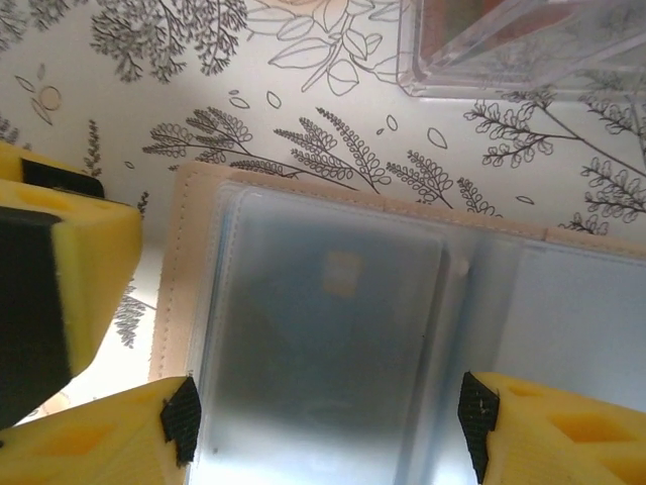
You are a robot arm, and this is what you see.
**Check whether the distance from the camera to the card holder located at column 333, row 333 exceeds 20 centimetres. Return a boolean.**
False

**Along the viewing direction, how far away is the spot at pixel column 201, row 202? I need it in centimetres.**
11.6 centimetres.

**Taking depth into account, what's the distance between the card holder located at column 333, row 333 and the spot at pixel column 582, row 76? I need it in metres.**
0.095 metres.

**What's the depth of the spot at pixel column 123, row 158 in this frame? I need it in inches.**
4.8 inches.

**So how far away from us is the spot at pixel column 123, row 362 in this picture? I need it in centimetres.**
12.6 centimetres.

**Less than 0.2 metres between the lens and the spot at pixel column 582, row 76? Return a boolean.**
True

